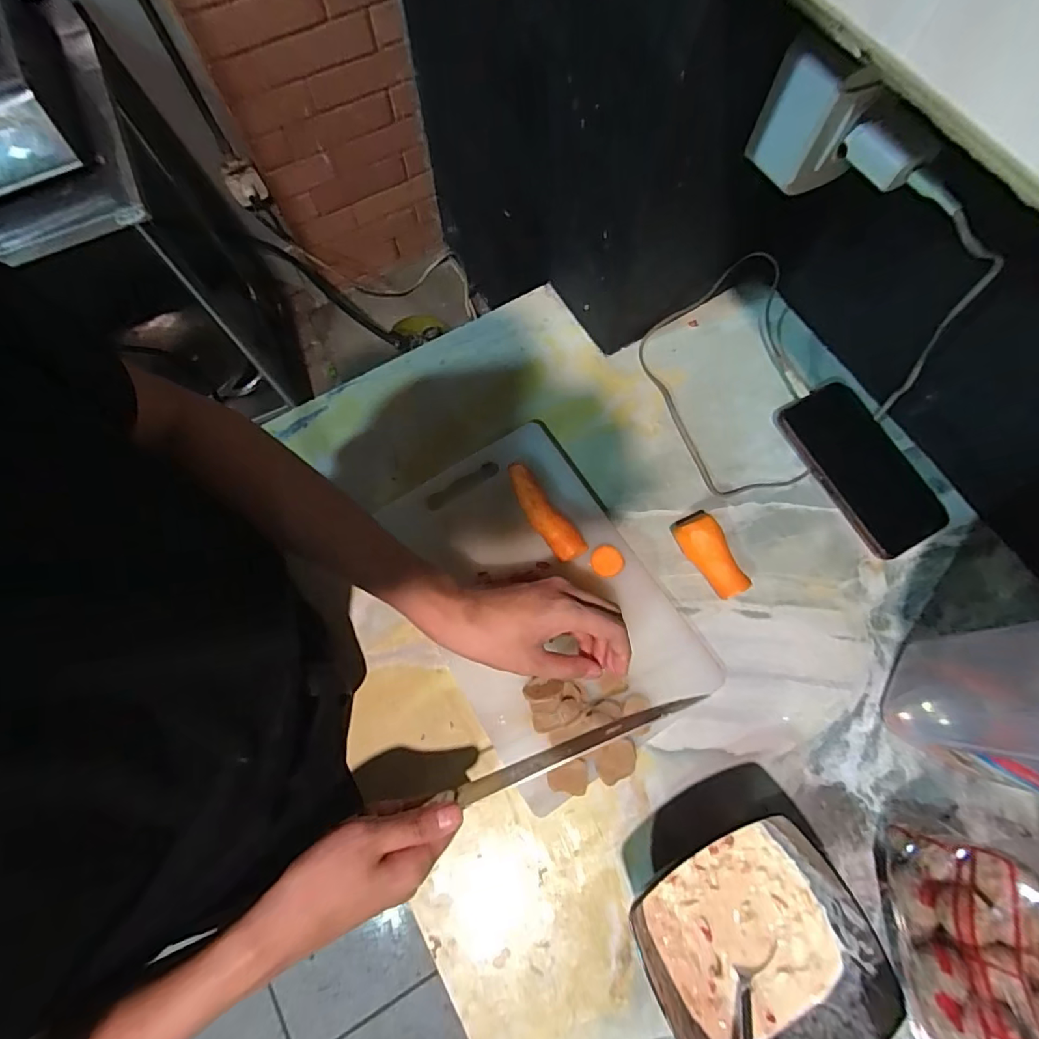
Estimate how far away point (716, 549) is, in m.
0.43
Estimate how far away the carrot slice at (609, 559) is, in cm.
45.5
